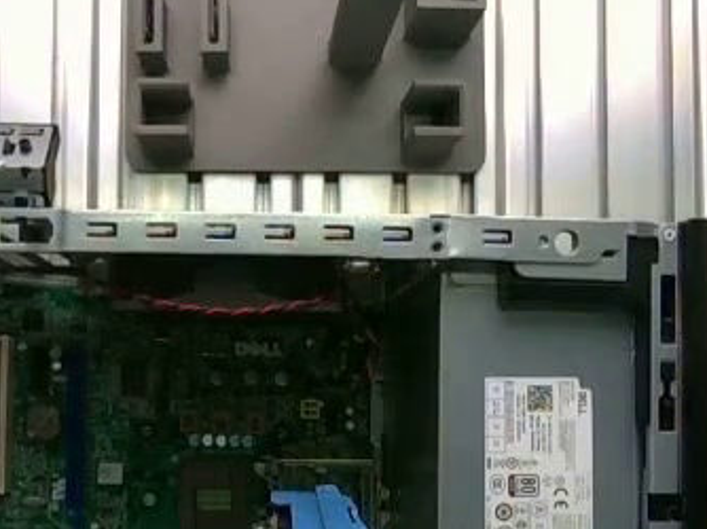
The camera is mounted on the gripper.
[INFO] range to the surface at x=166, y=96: 460 mm.
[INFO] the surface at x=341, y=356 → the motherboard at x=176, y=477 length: 113 mm.
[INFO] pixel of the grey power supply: x=538, y=477
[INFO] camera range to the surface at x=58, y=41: 496 mm.
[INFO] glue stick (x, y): Glue stick not visible.
